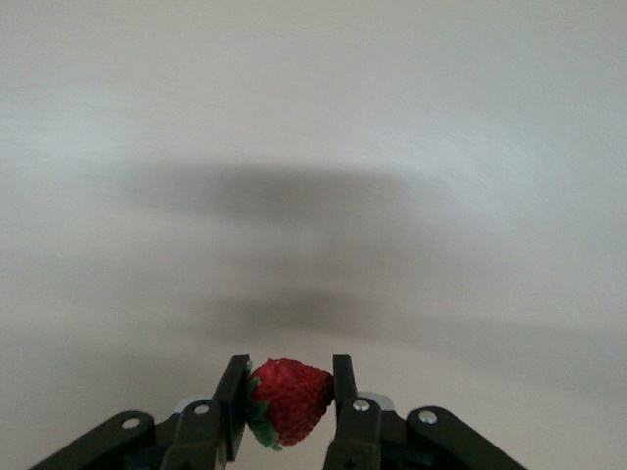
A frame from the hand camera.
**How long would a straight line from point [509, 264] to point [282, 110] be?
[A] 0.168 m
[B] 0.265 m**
[A] 0.168 m

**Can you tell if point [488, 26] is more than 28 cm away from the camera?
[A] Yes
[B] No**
[B] No

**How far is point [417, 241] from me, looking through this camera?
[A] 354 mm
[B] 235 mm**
[B] 235 mm

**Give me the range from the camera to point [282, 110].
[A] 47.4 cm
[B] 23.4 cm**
[B] 23.4 cm

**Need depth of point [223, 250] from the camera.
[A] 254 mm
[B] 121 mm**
[A] 254 mm

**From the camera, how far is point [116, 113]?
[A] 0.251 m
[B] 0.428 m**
[A] 0.251 m

